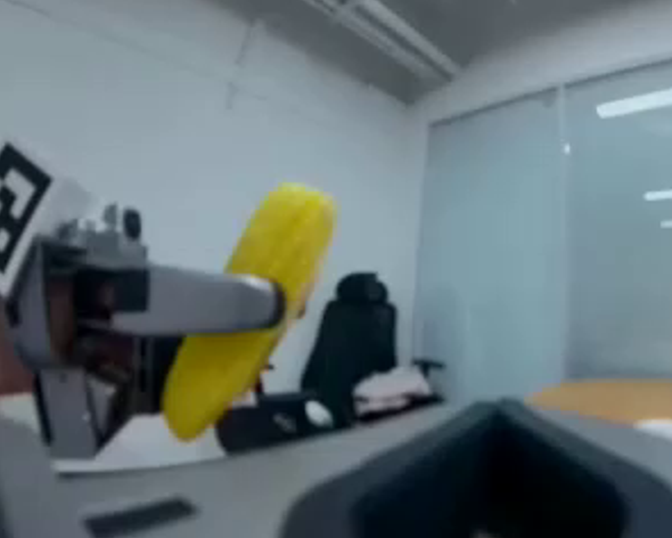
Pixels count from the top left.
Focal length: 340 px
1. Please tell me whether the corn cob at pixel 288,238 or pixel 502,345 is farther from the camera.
pixel 502,345
